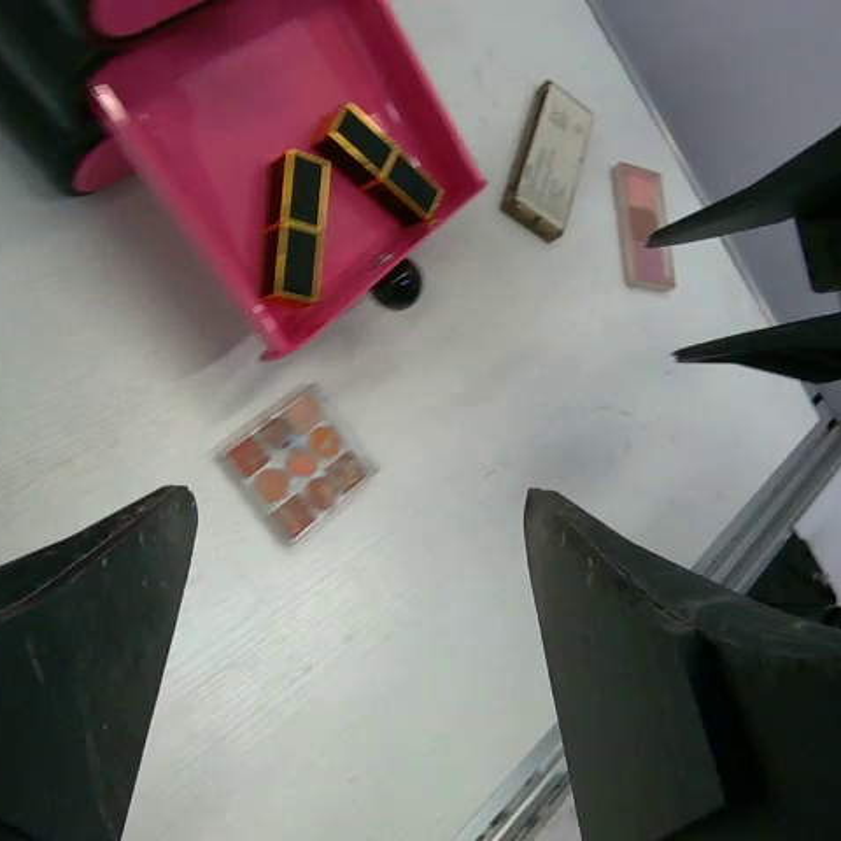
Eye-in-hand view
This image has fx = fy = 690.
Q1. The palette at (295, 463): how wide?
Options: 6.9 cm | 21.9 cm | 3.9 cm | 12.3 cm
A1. 6.9 cm

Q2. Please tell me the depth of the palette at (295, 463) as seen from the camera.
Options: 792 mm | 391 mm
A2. 391 mm

